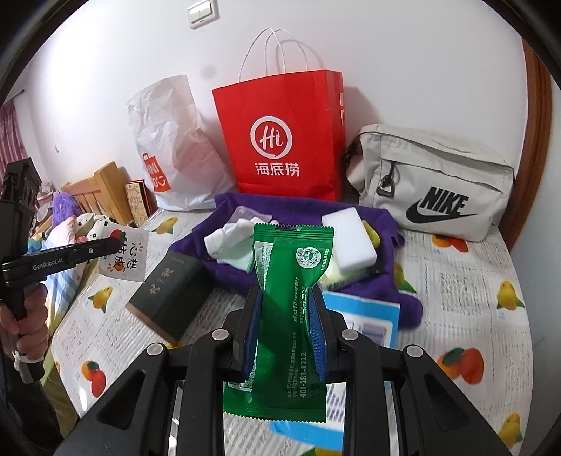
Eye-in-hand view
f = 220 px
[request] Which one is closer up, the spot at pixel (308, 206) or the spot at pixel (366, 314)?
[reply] The spot at pixel (366, 314)
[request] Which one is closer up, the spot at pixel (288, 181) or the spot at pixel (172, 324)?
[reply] The spot at pixel (172, 324)
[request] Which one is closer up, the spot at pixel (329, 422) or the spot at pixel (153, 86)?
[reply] The spot at pixel (329, 422)
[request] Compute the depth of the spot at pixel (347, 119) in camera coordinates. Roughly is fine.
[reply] 16 in
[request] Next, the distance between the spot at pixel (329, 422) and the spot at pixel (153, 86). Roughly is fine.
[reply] 22 in
